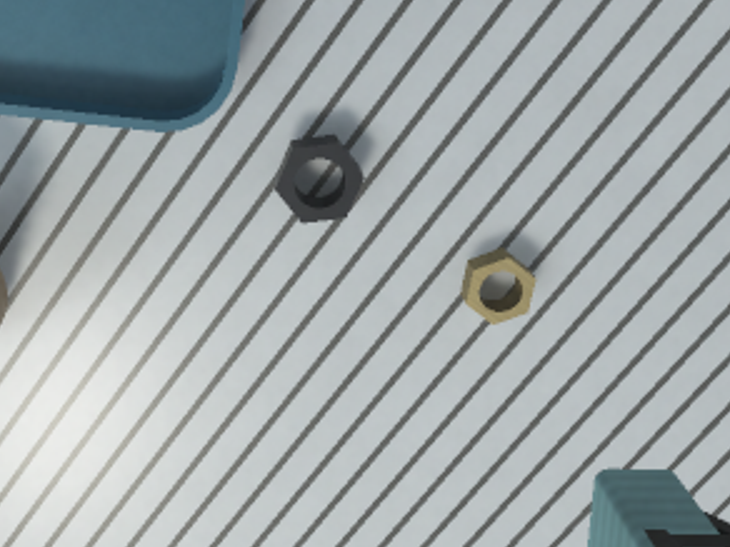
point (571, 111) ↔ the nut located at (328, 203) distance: 0.064m.
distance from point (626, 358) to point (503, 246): 0.047m.
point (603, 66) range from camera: 0.278m.
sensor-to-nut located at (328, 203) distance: 0.275m.
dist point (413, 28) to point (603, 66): 0.047m.
